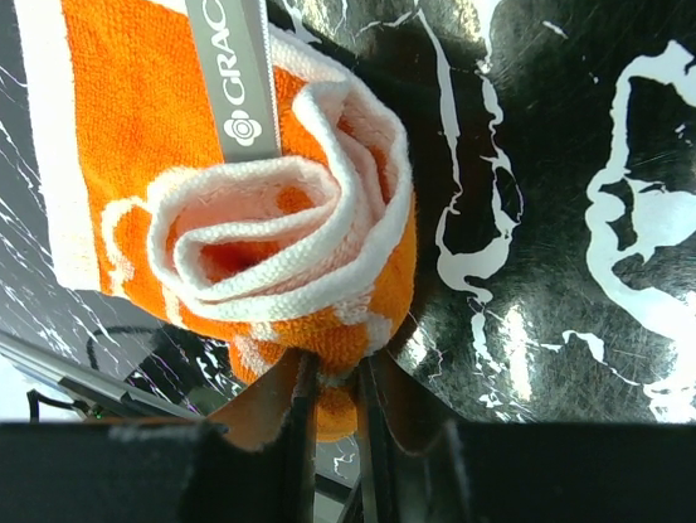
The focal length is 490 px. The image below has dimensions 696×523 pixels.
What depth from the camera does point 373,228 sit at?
111 millimetres

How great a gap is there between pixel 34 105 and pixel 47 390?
0.62 meters

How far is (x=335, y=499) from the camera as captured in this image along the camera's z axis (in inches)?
12.94

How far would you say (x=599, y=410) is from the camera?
0.476ft

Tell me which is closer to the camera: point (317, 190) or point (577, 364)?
point (317, 190)

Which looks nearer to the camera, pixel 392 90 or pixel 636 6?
pixel 636 6

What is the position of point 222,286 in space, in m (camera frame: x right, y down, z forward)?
(-0.029, 0.006, 0.113)

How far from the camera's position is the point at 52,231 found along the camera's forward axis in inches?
7.81

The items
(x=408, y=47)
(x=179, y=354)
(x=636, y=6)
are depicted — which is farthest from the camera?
(x=179, y=354)

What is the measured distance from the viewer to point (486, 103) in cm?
10.3

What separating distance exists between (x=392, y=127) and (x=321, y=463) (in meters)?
0.24

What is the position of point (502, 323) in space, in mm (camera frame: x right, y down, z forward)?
(45, 18, 142)

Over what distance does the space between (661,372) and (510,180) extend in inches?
2.55

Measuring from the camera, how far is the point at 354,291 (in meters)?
0.11

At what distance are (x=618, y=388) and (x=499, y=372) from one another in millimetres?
34

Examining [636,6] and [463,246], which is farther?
[463,246]

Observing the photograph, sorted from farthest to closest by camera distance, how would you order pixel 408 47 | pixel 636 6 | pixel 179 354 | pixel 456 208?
pixel 179 354, pixel 456 208, pixel 408 47, pixel 636 6

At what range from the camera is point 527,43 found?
9.2cm

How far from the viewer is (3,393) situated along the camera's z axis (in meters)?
0.70

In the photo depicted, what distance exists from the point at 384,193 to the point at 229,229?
3.8 centimetres

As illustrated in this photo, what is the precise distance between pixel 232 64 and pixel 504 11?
5.4cm

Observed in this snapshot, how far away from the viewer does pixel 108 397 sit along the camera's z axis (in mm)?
485

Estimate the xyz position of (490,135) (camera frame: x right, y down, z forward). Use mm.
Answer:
(31, -27, 107)
